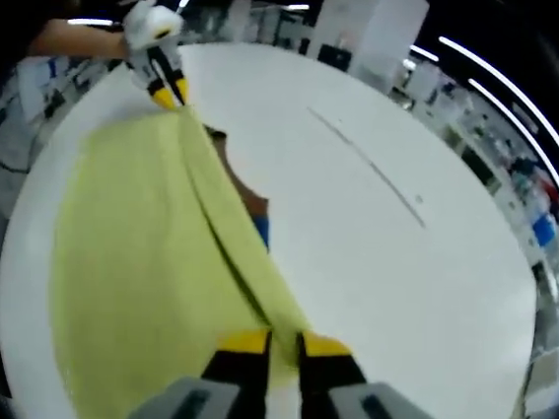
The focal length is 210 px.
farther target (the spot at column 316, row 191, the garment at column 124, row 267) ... spot at column 316, row 191
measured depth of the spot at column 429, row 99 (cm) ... 149.5
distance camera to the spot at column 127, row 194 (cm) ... 15.2
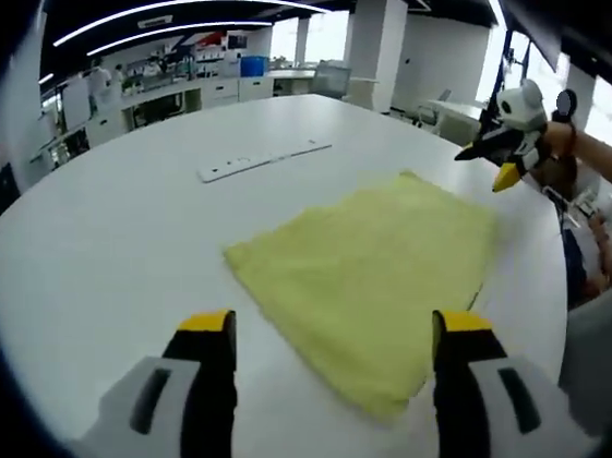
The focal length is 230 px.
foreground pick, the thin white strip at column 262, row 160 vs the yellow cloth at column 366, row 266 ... yellow cloth
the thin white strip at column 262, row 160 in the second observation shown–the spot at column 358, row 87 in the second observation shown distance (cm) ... 405.9
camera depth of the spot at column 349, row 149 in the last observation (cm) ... 49.3
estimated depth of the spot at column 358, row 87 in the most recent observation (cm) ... 353.3
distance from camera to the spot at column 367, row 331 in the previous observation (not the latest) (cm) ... 12.7
